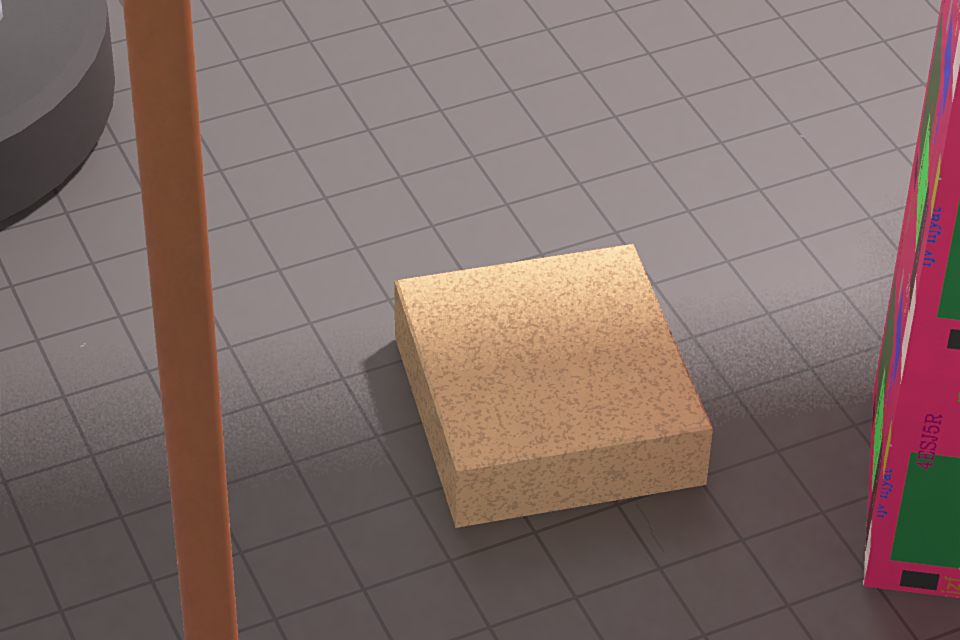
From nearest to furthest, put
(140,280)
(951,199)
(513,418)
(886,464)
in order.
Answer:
(951,199)
(886,464)
(513,418)
(140,280)

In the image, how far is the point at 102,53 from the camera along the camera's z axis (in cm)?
73.9

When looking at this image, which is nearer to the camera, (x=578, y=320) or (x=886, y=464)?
(x=886, y=464)

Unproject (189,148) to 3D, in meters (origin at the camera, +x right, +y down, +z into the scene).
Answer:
(-0.043, -0.025, 0.379)

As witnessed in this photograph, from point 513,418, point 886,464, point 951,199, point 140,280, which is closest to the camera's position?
point 951,199

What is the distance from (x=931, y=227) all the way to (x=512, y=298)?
0.500 ft

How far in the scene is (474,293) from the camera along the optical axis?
26.59 inches

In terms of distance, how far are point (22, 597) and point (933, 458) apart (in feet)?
0.729

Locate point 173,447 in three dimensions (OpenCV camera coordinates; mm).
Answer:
(-51, 21, 423)

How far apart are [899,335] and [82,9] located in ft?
0.885

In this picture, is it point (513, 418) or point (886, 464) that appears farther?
point (513, 418)

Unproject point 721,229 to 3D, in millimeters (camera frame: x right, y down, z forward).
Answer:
(69, -26, 729)

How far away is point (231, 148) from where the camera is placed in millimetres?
751

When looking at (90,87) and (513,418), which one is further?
(90,87)

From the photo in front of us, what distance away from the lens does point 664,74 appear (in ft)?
2.560

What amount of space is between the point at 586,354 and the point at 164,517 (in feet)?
0.378

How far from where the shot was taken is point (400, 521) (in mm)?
647

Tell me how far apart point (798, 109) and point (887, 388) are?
0.163 meters

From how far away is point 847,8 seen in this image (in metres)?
0.806

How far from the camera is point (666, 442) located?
642 mm

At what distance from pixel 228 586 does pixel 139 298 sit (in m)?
0.265

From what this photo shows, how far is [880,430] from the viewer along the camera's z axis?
2.085 feet

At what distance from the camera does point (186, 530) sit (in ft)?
1.432
